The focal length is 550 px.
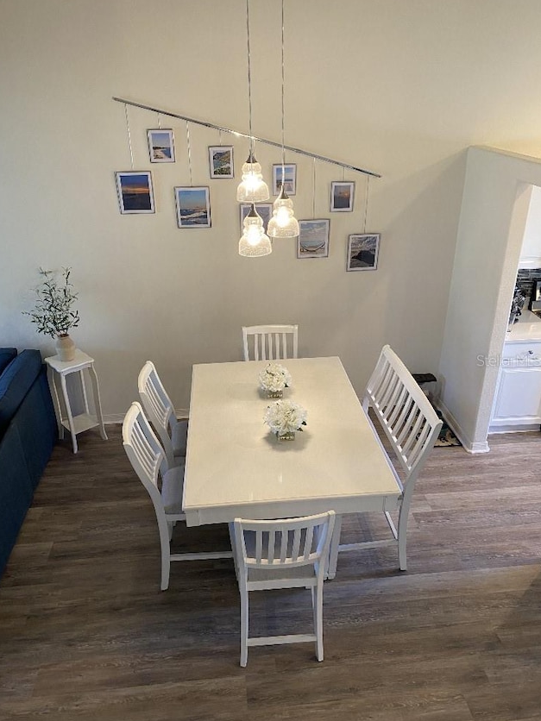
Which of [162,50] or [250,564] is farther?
[162,50]

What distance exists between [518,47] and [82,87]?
284 centimetres

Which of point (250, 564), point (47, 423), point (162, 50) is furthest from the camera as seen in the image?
point (47, 423)

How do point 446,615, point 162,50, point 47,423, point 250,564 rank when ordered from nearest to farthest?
point 250,564
point 446,615
point 162,50
point 47,423

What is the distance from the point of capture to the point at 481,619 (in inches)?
111

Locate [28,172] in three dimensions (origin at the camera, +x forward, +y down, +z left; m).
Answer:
(3.67, -1.27, 1.63)

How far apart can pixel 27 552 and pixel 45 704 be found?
39.5 inches

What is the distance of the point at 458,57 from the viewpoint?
11.7 feet

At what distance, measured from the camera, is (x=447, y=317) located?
14.4 feet

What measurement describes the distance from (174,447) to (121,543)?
2.16ft

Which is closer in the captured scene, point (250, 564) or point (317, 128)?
point (250, 564)

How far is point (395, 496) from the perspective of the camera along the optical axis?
2.55 meters

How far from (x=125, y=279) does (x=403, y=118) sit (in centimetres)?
227

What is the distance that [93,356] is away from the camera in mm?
4283

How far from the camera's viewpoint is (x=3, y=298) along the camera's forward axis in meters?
4.01

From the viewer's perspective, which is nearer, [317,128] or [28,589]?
[28,589]

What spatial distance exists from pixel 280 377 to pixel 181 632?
1463 mm

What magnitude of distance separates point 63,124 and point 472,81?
2.72 m

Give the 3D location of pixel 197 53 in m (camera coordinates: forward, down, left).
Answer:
(3.44, -1.94, 0.46)

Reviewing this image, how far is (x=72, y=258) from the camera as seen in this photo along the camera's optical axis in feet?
12.9

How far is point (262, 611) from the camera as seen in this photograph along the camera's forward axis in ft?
9.44

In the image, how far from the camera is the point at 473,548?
3258 mm

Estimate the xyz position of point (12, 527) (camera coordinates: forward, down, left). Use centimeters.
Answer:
(326, 100, 155)
